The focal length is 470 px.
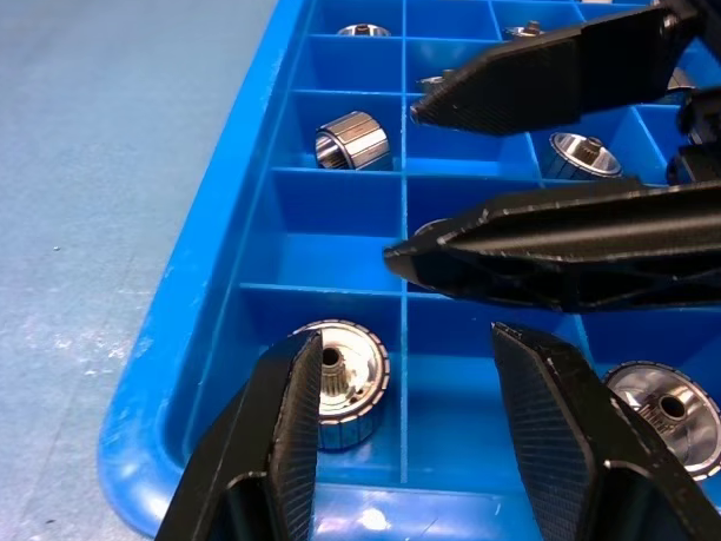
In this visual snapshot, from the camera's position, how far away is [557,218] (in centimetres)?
8.3

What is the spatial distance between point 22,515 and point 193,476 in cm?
13.1

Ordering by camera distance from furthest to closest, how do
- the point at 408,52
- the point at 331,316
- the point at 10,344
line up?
the point at 408,52 > the point at 10,344 > the point at 331,316

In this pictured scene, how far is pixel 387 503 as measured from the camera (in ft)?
0.289

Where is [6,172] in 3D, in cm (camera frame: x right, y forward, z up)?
(-19.2, 25.1, 5.3)

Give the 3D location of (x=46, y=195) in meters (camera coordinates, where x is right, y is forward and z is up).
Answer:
(-0.163, 0.240, 0.039)

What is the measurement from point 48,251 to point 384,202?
0.524 ft

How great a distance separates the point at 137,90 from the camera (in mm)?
303

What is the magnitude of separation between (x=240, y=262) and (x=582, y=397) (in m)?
0.101

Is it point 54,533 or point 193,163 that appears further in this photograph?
point 193,163

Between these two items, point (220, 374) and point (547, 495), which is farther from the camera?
point (220, 374)

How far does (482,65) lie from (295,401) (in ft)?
0.348

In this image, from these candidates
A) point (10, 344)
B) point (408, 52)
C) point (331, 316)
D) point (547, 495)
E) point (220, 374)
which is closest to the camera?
point (547, 495)

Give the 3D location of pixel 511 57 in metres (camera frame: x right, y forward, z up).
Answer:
(0.042, 0.128, 0.059)

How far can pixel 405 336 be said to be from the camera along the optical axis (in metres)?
0.141

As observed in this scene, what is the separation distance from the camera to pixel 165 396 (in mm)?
98

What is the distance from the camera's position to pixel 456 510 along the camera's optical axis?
0.087 meters

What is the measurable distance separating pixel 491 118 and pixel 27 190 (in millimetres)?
237

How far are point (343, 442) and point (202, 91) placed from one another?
9.91 inches

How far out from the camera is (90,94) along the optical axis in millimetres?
299

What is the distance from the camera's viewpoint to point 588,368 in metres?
0.079

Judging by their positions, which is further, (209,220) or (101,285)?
(101,285)

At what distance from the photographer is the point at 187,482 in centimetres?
6.2
